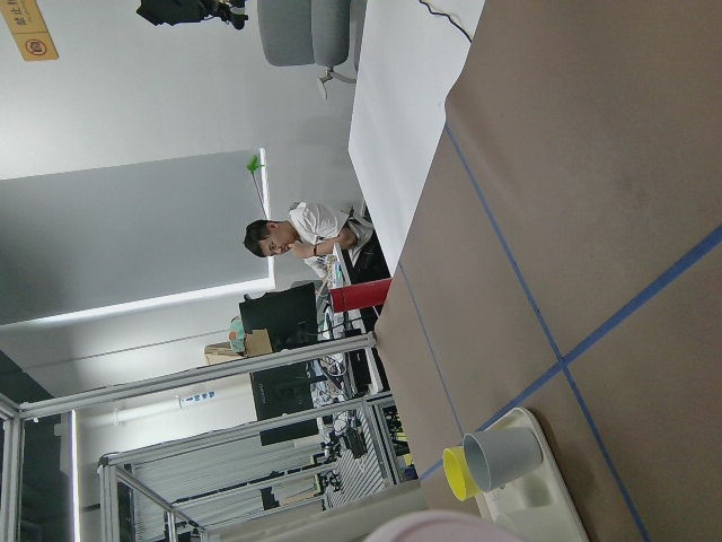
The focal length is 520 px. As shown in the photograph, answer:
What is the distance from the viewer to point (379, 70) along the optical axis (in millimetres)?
1365

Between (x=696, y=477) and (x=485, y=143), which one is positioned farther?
(x=485, y=143)

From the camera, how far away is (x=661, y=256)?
1.455 ft

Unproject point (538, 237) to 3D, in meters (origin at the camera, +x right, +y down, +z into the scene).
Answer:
(0.209, -0.037, 0.615)

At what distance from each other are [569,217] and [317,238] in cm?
220.0

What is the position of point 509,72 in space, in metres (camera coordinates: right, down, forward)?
(0.173, -0.230, 0.610)

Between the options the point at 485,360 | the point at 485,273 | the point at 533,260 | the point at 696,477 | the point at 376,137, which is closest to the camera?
the point at 696,477

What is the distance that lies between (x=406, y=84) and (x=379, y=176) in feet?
1.20

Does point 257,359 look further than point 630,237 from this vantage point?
Yes

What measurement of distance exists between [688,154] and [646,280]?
11.7cm

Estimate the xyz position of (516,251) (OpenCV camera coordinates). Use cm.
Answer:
(19.8, -2.3, 66.8)

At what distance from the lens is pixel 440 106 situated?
1045 mm

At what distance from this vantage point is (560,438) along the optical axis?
0.65 m

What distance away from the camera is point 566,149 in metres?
0.54

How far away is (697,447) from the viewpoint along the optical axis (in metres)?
0.44

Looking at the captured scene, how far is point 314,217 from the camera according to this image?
8.742ft

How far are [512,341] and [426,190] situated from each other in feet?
1.06

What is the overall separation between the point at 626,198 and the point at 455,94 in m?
0.35

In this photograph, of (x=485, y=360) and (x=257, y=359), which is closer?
(x=485, y=360)

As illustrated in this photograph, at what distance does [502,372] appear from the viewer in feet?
2.50

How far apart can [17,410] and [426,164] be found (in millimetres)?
1133

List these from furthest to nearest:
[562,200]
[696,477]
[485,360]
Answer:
[485,360] > [562,200] > [696,477]

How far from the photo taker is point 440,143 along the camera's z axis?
0.83 metres
